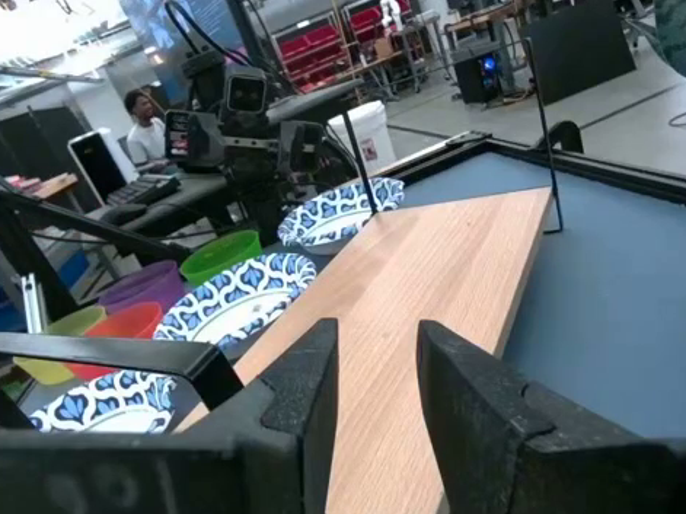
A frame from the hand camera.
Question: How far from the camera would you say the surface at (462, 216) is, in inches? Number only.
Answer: 20.0

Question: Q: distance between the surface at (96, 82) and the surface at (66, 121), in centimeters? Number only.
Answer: 50.5

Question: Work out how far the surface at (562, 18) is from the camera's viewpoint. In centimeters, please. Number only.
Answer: 505.9

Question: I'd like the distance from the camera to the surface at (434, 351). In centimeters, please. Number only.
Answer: 8.8

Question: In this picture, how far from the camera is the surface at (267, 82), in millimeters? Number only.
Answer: 580

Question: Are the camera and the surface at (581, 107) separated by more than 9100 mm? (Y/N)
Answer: N

